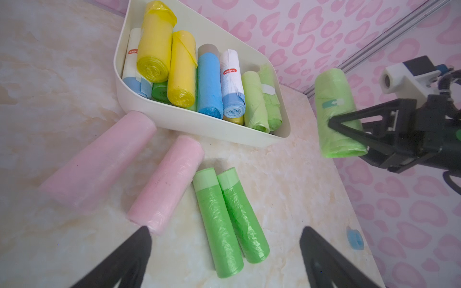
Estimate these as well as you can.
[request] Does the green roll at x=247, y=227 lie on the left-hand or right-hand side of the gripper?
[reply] Right
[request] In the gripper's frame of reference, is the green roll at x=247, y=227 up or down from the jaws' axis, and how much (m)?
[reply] Down by 0.145 meters
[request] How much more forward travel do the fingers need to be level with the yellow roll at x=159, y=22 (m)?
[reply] About 0.257 meters
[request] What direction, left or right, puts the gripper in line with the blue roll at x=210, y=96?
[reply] Left
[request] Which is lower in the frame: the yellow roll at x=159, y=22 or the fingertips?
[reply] The fingertips
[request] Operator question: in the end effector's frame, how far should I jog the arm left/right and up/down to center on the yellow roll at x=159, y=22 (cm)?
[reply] Left by 10.8 centimeters and up by 13.5 centimeters
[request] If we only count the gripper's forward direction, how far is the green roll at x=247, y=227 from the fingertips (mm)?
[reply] About 115 millimeters
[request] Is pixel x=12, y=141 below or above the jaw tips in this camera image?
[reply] Above
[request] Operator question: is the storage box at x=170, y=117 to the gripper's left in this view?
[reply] Yep
